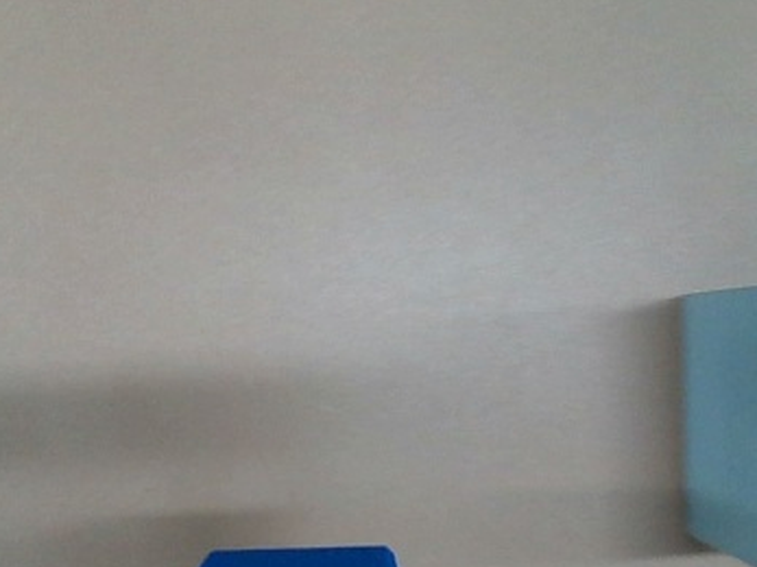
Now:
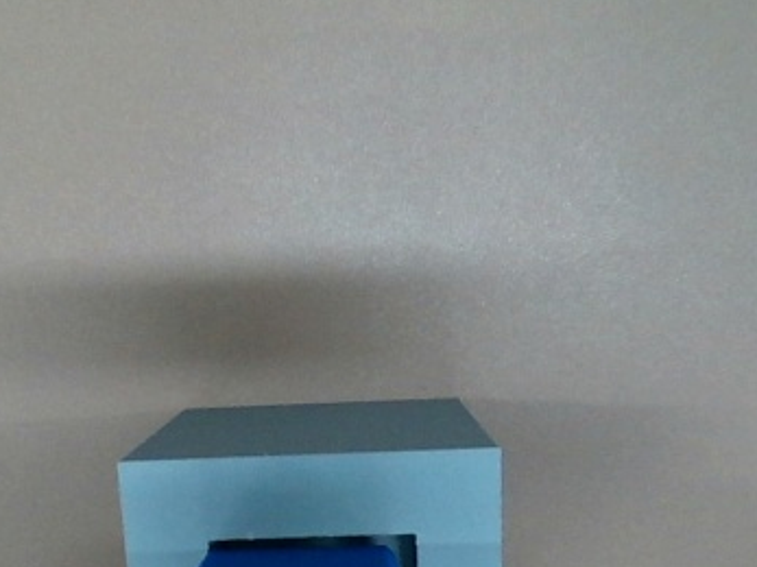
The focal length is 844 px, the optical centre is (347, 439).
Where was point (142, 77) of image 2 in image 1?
[666, 2]
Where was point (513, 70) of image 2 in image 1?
out of view
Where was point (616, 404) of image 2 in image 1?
out of view
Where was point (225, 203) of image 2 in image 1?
[731, 112]
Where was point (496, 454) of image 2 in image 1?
out of view
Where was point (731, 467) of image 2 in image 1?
out of view
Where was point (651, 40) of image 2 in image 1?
out of view
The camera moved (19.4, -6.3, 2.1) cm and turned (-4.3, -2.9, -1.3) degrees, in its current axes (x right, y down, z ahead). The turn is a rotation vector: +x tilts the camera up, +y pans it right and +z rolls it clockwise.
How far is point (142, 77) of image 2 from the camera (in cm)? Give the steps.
Same point in image 1: (666, 2)
Lens distortion: small
Without the rotation = (666, 2) rotated by (4.3, 2.9, 1.3) degrees = (742, -84)
Disparity in x = 742 - 142 = 600 px
Pixels from centre = 742 - 347 = 395 px
Depth = (focal length · move right - pixels from centre · move ahead) / disparity = (844 · 19.4 - 395 · 2.1) / 600 = (16373.6 - 829.5) / 600 = 15544.1 / 600 = 25.9 cm
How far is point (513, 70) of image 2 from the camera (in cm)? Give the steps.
Same point in image 1: out of view, so can't triangulate
Depth ≈ 25.6 cm
